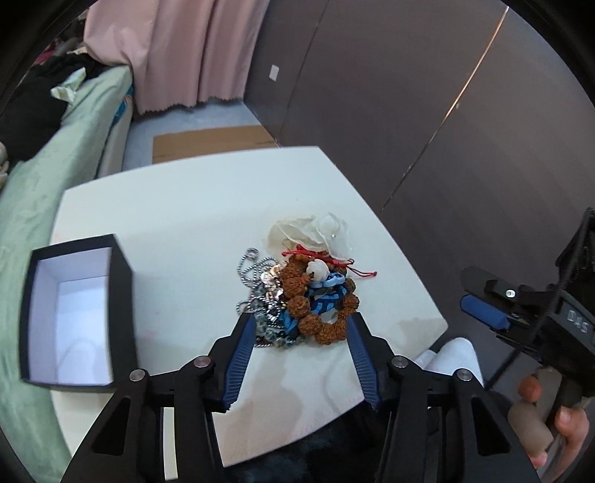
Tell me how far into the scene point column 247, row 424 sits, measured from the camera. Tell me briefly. I'd estimate 13.9 cm.
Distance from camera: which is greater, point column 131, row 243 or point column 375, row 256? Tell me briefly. Point column 375, row 256.
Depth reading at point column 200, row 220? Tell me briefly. 23.4 cm.
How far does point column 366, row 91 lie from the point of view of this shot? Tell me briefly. Maybe 59.3 cm.
